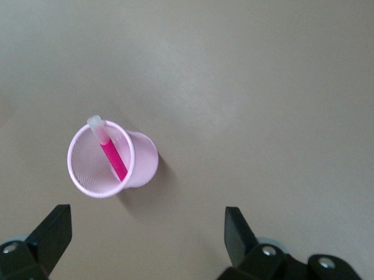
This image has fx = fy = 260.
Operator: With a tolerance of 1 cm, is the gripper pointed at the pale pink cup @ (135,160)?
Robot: no
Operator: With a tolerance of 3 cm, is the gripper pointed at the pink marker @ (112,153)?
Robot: no
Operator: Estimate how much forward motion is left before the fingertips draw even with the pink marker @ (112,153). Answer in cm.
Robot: Close to 16.5 cm.
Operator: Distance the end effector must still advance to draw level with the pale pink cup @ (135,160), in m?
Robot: About 0.129 m.
